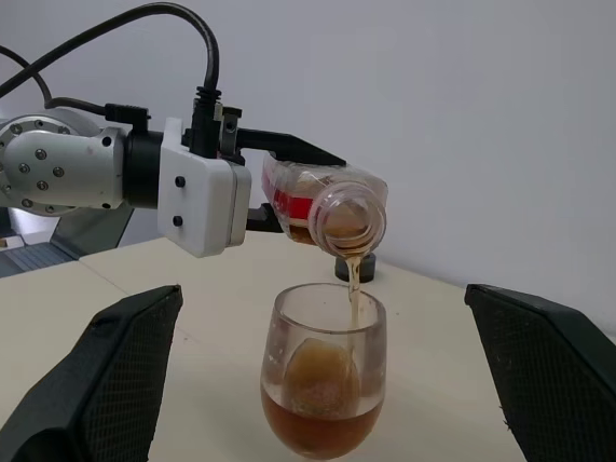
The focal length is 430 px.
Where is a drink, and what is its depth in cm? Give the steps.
Position in the image: (322, 424)
Edges: (268, 421), (367, 434)
Apparent size = sqrt((367 - 268)^2 + (434 - 421)^2) = 100 px
Physical size: about 5.5 cm
Depth = focal length * physical size / apparent size = 430 * 5.5 / 100 = 23.6 cm
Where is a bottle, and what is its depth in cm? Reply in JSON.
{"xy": [322, 205], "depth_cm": 20.8}
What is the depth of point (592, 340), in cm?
6.9
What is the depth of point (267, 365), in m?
0.239
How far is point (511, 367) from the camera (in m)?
0.083
